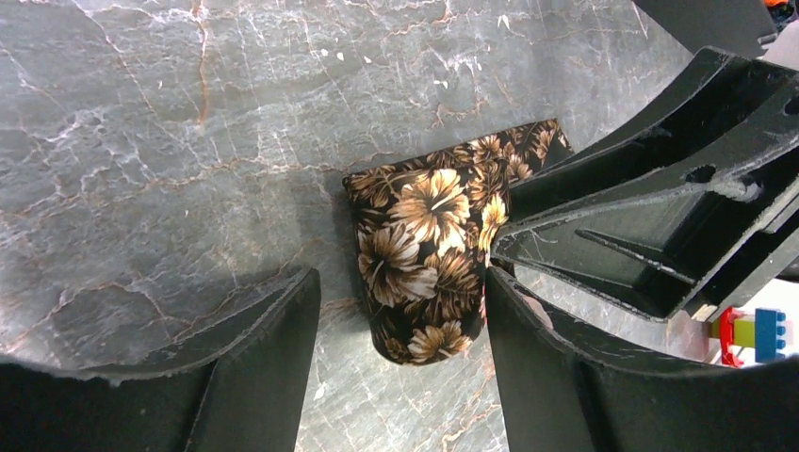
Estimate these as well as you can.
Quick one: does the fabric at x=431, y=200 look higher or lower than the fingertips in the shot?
Higher
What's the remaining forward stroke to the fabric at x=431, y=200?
0.8 cm
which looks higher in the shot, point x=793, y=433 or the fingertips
The fingertips
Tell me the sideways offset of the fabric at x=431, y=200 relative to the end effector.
Right: 1.0 cm
